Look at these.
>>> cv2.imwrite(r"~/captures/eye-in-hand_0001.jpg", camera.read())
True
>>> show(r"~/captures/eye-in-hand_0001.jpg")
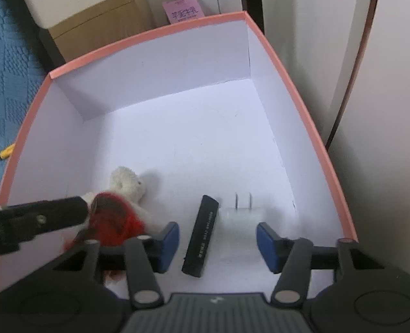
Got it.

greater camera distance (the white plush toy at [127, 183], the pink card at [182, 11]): pink card
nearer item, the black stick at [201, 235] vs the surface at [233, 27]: black stick at [201, 235]
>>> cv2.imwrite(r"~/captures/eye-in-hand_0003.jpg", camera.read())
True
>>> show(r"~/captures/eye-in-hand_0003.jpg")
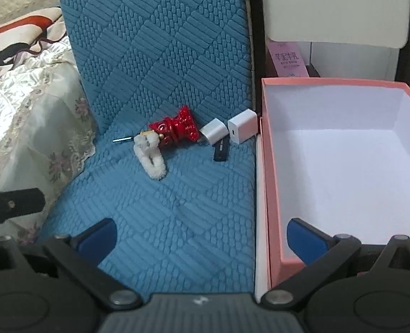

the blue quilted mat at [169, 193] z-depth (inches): 18.2
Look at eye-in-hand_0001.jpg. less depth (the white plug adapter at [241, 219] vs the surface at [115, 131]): white plug adapter at [241, 219]
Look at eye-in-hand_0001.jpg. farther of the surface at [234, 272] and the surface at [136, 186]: surface at [136, 186]
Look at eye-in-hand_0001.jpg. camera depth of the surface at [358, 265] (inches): 2.7
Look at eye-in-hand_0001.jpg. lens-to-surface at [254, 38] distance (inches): 9.9
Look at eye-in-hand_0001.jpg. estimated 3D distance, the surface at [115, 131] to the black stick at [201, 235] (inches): 8.2
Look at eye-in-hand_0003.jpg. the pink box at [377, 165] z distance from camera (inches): 16.3
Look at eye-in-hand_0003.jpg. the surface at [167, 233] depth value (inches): 16.0
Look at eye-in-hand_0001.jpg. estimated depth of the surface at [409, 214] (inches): 7.2
